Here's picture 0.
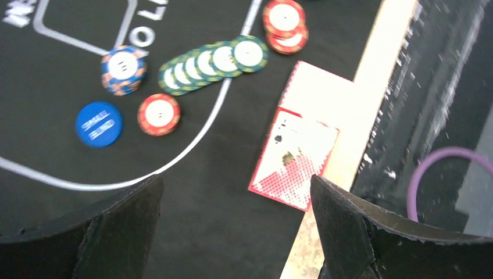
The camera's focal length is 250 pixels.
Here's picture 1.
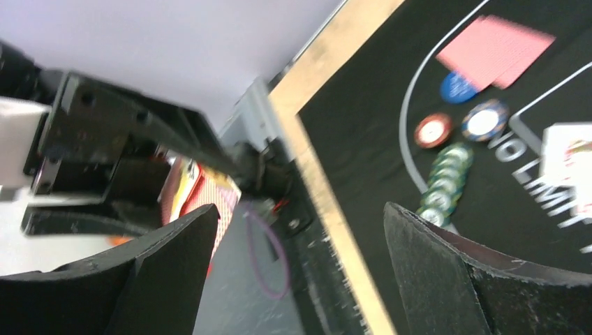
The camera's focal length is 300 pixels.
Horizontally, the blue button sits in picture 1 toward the right.
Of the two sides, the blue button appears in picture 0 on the left.
